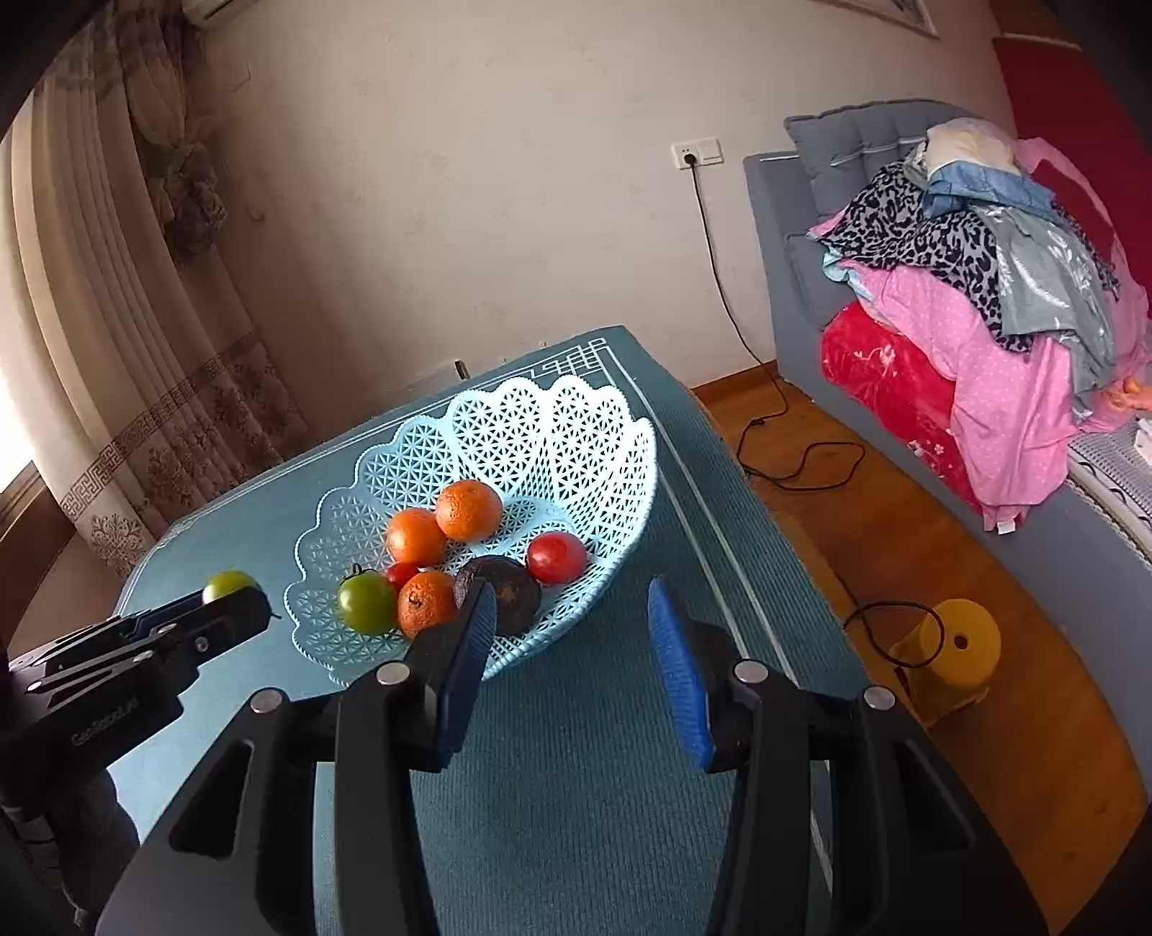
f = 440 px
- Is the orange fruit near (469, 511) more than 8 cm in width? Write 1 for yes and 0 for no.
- 0
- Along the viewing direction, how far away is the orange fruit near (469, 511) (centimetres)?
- 24.6 cm
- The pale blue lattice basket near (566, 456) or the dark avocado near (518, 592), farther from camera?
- the pale blue lattice basket
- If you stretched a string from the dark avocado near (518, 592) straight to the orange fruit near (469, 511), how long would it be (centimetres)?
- 6.4 cm
